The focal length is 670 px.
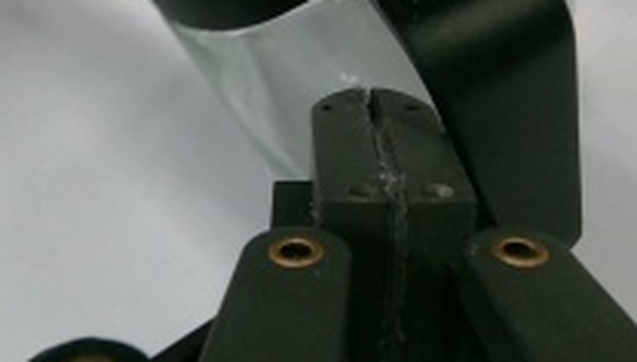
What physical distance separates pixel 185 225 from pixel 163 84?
4.5cm

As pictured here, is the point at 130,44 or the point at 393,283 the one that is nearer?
the point at 393,283

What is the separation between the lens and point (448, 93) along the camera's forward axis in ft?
0.247

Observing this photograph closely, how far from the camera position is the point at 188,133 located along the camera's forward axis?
174 millimetres

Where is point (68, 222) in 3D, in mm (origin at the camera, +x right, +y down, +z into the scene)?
(-64, 10, 171)

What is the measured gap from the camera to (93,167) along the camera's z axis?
0.178 m

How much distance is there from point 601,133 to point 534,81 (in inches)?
2.94

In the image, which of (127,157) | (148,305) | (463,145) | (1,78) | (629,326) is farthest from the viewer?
(1,78)

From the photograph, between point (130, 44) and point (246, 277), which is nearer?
point (246, 277)

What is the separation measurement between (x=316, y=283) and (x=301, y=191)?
25 mm

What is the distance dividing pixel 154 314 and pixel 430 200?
9.6cm

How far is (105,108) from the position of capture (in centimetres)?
18.6

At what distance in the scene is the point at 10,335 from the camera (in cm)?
16.1

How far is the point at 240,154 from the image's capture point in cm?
16.6

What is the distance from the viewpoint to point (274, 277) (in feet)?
0.223

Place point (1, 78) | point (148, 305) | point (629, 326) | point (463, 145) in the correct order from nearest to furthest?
1. point (629, 326)
2. point (463, 145)
3. point (148, 305)
4. point (1, 78)

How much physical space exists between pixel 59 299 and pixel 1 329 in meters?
0.016

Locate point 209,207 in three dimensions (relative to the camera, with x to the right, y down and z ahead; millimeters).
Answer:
(-26, 6, 162)

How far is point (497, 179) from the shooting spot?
3.36 inches

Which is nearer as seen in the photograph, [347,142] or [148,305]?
[347,142]

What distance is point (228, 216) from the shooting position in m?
0.159

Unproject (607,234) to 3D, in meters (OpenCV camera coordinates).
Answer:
(0.057, 0.010, 0.133)
